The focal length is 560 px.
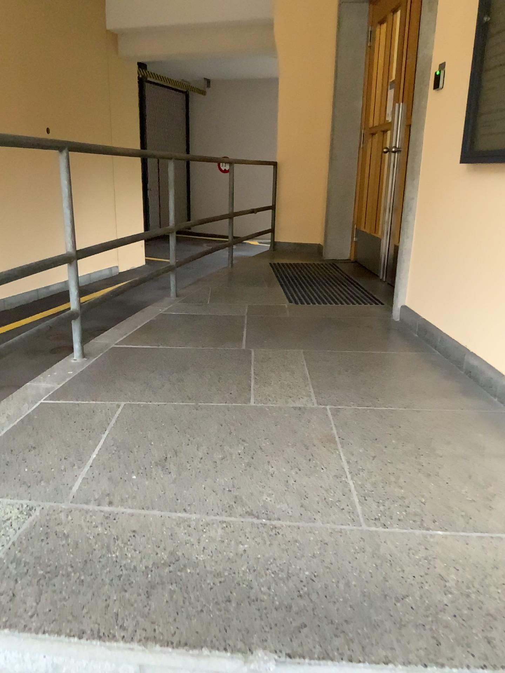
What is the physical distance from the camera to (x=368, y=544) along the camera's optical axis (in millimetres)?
1305

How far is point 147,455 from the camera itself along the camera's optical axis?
1.69 metres

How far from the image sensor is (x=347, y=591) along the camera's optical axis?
3.79 feet

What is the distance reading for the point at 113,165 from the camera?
2906mm

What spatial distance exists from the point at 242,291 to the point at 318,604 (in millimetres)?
2978

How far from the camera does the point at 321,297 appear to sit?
3.85m

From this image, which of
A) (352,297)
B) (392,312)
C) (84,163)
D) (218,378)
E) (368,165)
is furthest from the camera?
(368,165)

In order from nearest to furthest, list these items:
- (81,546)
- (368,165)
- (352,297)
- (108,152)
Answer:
(81,546)
(108,152)
(352,297)
(368,165)

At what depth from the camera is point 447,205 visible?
2.73 m

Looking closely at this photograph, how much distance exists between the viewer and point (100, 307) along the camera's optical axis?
2.64 meters

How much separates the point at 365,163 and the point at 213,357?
116 inches

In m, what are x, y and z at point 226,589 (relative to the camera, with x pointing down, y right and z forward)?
(0.54, -0.05, 1.16)

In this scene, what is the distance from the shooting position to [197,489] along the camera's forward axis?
4.97 ft

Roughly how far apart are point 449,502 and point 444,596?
364 mm

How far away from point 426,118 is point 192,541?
2590mm

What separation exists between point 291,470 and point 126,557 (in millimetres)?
557

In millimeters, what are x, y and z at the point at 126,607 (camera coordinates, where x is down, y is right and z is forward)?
(550, -247, 1104)

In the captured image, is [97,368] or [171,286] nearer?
[97,368]

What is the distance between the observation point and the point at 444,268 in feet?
9.04

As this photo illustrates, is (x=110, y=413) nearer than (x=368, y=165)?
Yes

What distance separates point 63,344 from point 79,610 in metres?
1.30

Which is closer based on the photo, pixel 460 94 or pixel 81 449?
pixel 81 449

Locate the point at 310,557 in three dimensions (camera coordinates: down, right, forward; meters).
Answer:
(0.51, 0.13, 1.26)
